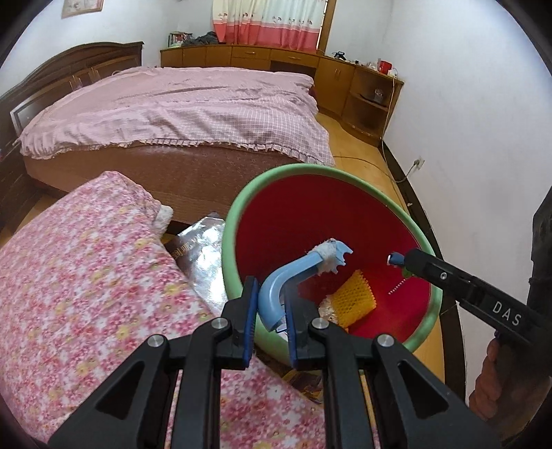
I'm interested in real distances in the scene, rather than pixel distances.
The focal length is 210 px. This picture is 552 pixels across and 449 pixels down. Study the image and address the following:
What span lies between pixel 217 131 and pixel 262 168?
0.559ft

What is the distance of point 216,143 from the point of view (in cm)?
53.6

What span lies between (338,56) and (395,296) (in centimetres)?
296.7

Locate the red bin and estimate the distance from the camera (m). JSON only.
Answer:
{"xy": [241, 214], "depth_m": 0.200}

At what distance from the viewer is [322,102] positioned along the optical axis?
7.590ft

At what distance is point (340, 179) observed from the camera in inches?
10.76

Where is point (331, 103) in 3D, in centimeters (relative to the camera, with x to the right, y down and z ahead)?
(71.6, -155.3, 223.4)

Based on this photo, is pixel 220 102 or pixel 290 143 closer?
pixel 290 143

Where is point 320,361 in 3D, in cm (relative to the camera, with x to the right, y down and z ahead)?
(1.7, 4.7, 6.4)

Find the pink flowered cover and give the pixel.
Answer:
(86, 276)

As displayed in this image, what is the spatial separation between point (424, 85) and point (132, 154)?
6.303 ft

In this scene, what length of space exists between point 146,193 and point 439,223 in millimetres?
1342

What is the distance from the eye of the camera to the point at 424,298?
7.03 inches

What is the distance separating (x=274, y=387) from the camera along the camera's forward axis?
0.398ft

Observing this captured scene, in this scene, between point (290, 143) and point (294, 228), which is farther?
point (290, 143)

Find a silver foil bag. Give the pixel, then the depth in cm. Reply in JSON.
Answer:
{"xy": [204, 241], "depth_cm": 46.4}

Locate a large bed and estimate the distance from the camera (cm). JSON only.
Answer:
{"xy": [172, 107], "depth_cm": 61.4}

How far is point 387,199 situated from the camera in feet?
0.849

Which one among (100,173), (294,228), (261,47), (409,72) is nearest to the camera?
(294,228)

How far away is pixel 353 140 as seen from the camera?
1.945m

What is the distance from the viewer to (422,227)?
1106mm
